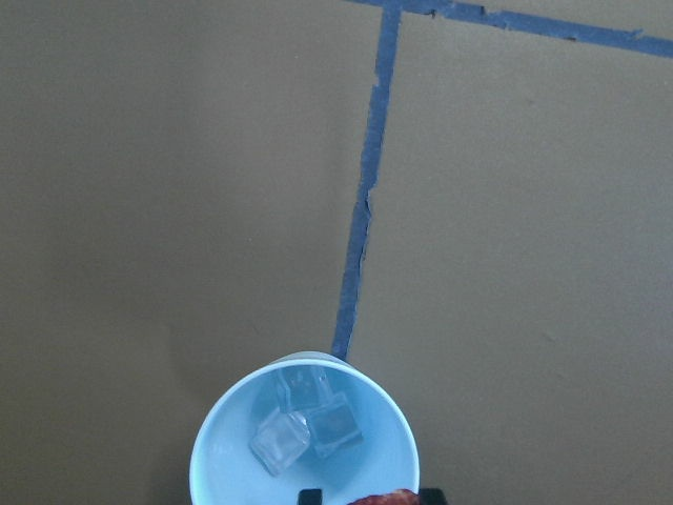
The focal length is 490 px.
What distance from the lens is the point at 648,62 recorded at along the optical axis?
0.264m

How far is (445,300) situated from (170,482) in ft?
0.545

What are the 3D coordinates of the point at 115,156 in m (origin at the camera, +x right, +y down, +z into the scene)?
(-0.113, -0.050, 0.248)

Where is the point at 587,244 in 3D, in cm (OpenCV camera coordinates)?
(13.3, -0.6, 25.9)

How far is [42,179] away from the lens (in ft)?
0.808

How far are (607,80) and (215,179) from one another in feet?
0.707

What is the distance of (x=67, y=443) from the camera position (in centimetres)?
24.2

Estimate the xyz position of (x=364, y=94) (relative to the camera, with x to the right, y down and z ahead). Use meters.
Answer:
(0.014, -0.084, 0.256)

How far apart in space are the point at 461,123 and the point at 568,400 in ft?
0.511

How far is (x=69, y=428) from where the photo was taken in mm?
243

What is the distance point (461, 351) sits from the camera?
0.254m

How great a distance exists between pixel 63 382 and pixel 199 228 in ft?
0.333

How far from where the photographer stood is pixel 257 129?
0.252 meters

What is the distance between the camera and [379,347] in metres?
0.252

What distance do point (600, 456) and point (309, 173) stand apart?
212 millimetres

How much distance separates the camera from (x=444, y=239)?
0.255 meters

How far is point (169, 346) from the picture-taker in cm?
24.7

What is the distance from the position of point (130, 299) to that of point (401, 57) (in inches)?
7.36

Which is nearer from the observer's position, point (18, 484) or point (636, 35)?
point (18, 484)
